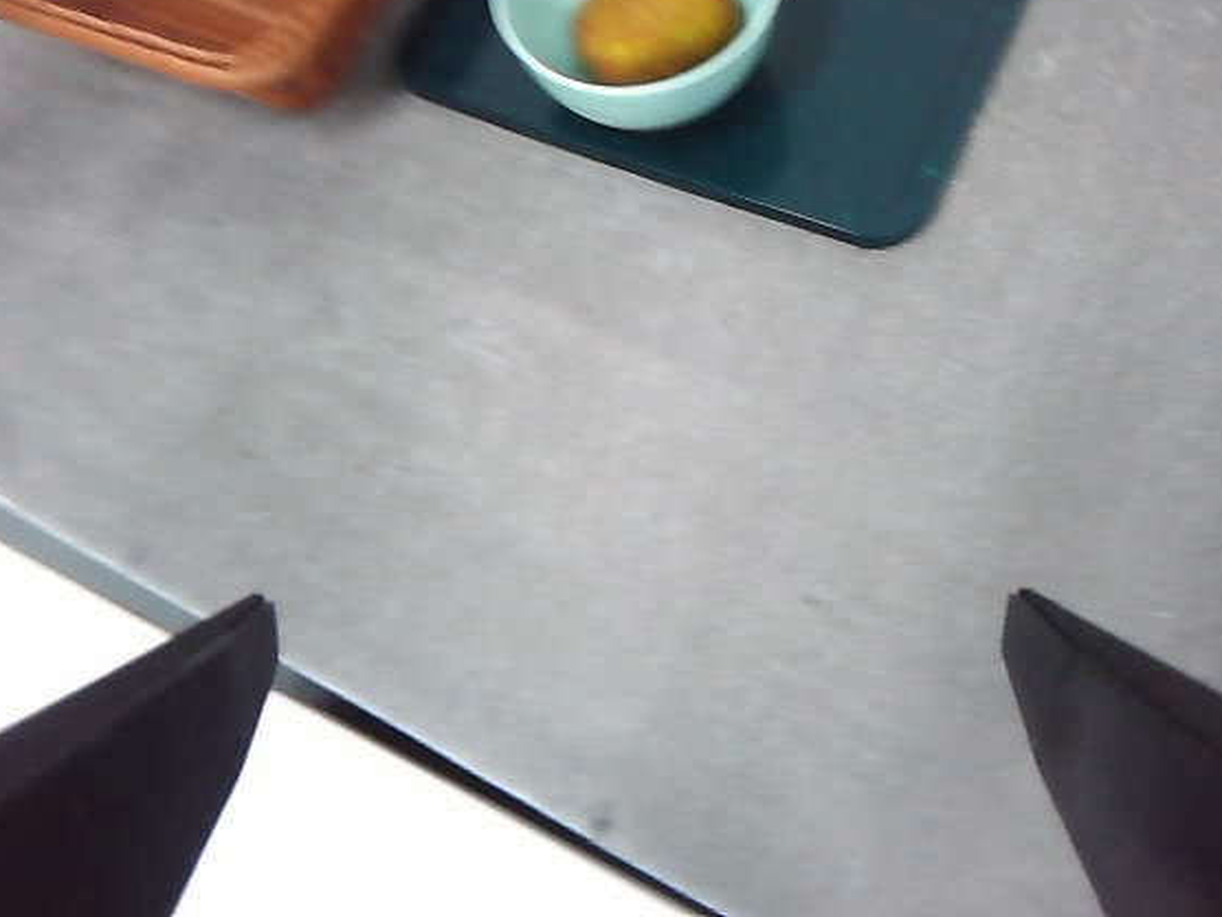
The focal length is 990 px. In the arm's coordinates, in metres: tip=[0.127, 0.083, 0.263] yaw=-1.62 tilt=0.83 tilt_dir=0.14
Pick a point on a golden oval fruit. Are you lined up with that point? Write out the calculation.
Golden oval fruit: at (656, 23)
Where the gripper would land if it went straight down: (781, 775)
Offset right in the image ≈ -0.031 m
Offset up in the image ≈ 0.285 m
Image right, in the arm's axes = (cos(yaw), sin(yaw)) = (cos(-1.62), sin(-1.62)) = (-0.049, -0.999)
Image up, in the arm's axes = (-sin(yaw), cos(yaw)) = (0.999, -0.049)
Move = offset right × image right + offset up × image up = -0.031 × (-0.049, -0.999) + 0.285 × (0.999, -0.049) = (0.286, 0.017) m
New position = tip + move = (0.127, 0.083) + (0.286, 0.017) = (0.413, 0.100) m
Length of the move = √(0.286² + 0.017²) = 0.287 m
Lined up (within 0.02 m)? 0.287 ≥ 0.02, so no
